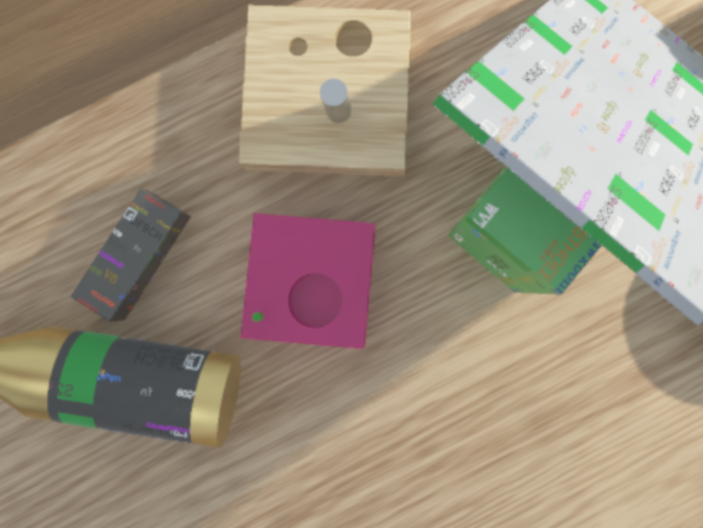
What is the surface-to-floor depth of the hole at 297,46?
0.7 centimeters.
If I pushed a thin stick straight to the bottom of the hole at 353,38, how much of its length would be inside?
1.9 centimeters.
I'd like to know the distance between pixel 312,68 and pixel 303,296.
13.9 centimeters.
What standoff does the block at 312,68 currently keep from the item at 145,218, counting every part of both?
4.5 centimeters.
